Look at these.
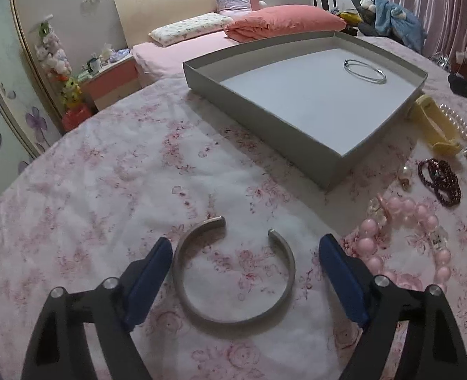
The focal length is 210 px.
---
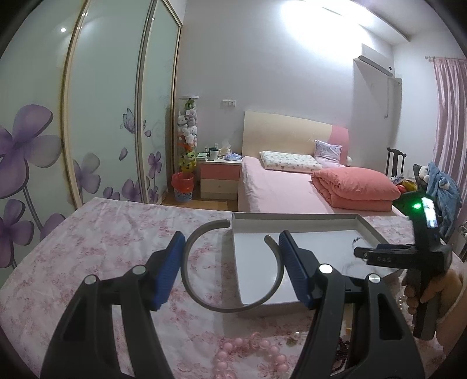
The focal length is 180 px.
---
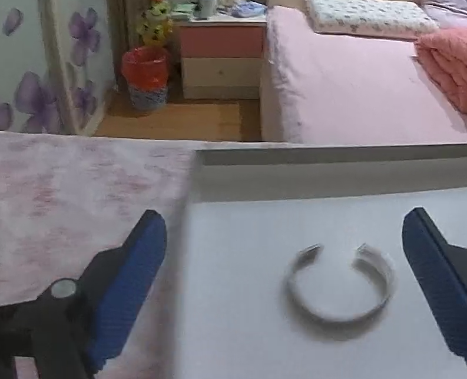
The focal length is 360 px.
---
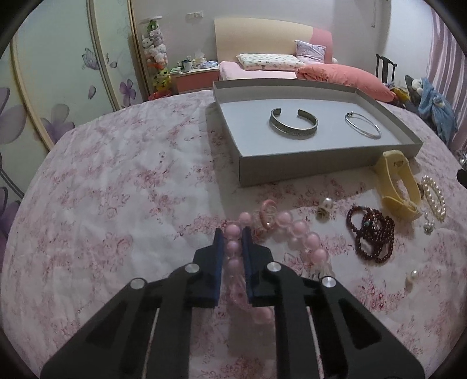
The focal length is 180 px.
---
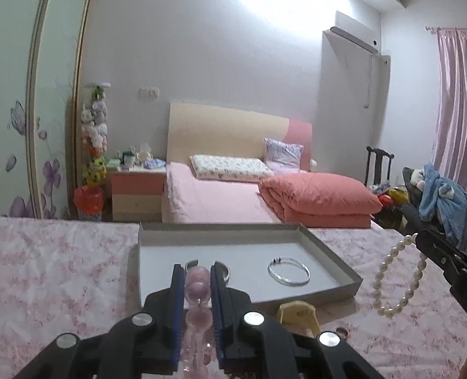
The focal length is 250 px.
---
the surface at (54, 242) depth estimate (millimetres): 342
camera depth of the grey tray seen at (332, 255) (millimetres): 413
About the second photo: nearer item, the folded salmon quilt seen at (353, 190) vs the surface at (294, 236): surface at (294, 236)
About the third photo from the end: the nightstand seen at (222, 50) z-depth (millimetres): 1763
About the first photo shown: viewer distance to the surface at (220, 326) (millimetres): 95
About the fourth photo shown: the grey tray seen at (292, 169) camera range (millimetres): 149
